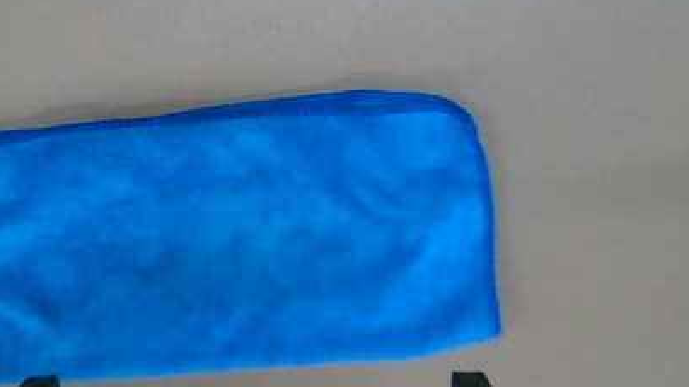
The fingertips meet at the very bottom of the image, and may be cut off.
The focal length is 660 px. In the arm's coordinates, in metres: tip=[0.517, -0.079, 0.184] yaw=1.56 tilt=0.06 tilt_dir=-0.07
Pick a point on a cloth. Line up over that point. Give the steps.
Cloth: pixel (309, 229)
Where the gripper would land: (278, 197)
Error right in the image ≈ 0.016 m
Error up in the image ≈ -0.018 m
Image right, in the arm's axes = (cos(yaw), sin(yaw)) = (cos(1.56), sin(1.56)) = (0.011, 1.000)
Image up, in the arm's axes = (-sin(yaw), cos(yaw)) = (-1.000, 0.011)
Move = error right × image right + error up × image up = 0.016 × (0.011, 1.000) + (-0.018) × (-1.000, 0.011) = (0.018, 0.016) m
New position = tip + move = (0.517, -0.079) + (0.018, 0.016) = (0.535, -0.063) m
Distance to move = √(0.018² + 0.016²) = 0.024 m
Lined up before moving (within 0.02 m)? 0.024 ≥ 0.02, so no
